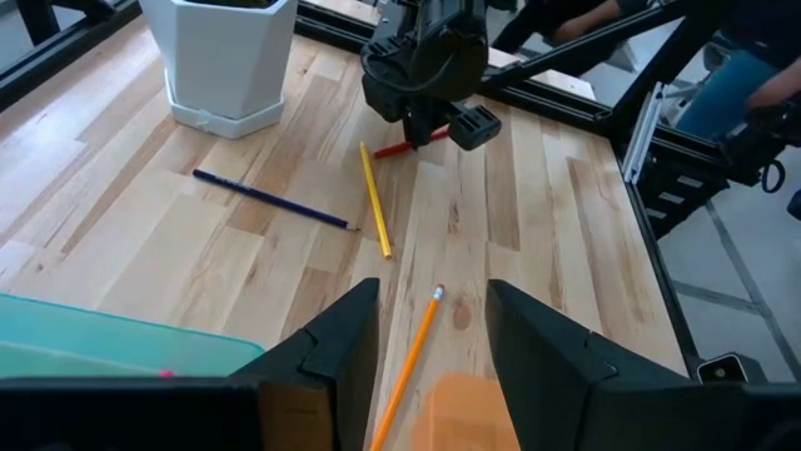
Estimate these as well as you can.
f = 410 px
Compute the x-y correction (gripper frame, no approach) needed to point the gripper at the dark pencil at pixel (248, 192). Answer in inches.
left 6.5 inches, down 1.9 inches
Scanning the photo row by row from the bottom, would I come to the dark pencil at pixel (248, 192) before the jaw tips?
no
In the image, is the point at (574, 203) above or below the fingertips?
above
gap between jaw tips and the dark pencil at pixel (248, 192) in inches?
13.4 inches
